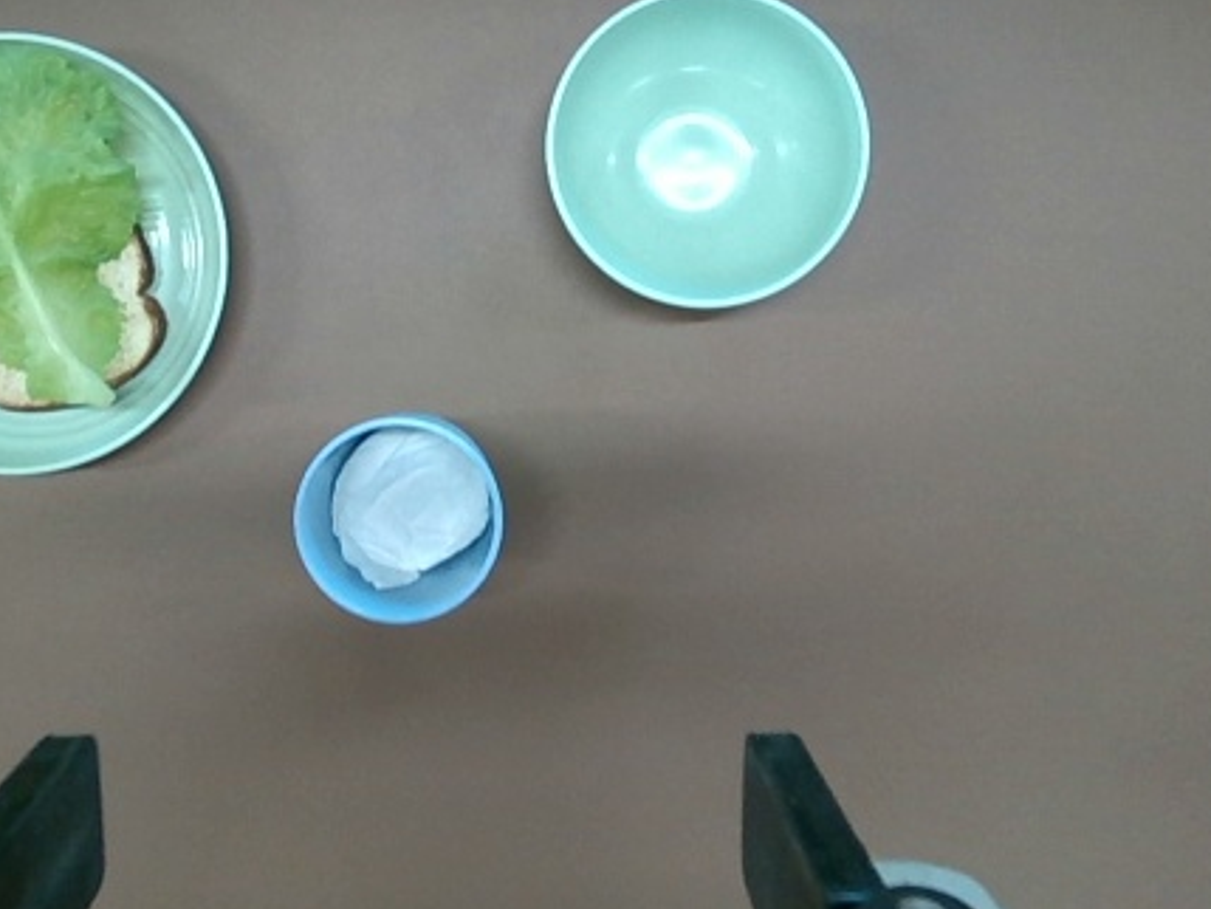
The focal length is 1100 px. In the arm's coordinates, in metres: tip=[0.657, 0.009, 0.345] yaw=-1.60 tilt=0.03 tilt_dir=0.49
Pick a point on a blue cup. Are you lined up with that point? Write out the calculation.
Blue cup: pixel (424, 599)
Going straight down, the gripper lands at: (480, 466)
Gap right in the image: about -0.023 m
Gap up in the image: about -0.056 m
Image right, in the arm's axes = (cos(yaw), sin(yaw)) = (cos(-1.60), sin(-1.60)) = (-0.029, -1.000)
Image up, in the arm's axes = (-sin(yaw), cos(yaw)) = (1.000, -0.029)
Move = gap right * image right + gap up * image up = -0.023 * (-0.029, -1.000) + (-0.056) * (1.000, -0.029) = (-0.055, 0.025) m
Goal = tip + move = (0.657, 0.009) + (-0.055, 0.025) = (0.602, 0.034) m
Length of the move = sqrt((-0.055)^2 + 0.025^2) = 0.060 m
Lined up (within 0.02 m)? 0.060 >= 0.02, so no
